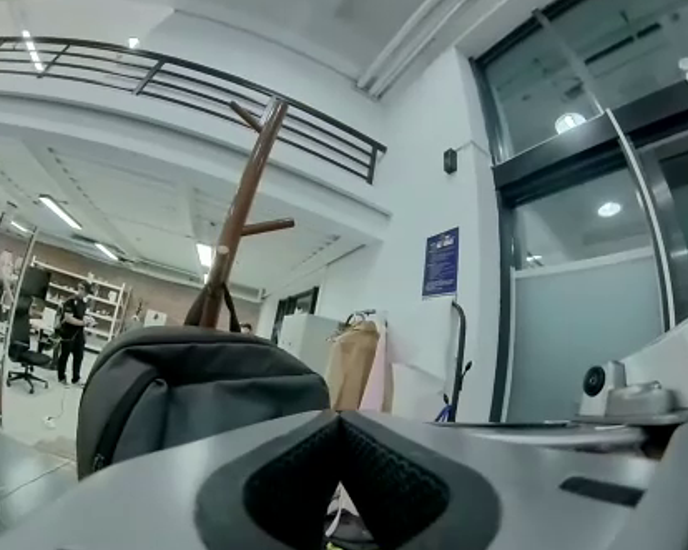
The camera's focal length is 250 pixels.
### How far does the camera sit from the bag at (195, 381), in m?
0.23

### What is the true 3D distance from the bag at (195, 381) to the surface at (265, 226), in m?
0.28

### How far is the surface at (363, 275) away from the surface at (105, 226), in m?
4.91

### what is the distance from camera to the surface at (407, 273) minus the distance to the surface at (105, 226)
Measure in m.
-1.65

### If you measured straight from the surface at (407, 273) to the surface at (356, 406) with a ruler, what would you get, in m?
1.10

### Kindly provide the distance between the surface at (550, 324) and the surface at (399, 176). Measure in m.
1.92

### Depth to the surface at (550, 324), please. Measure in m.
1.25

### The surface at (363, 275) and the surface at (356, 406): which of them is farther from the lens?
surface at (363, 275)

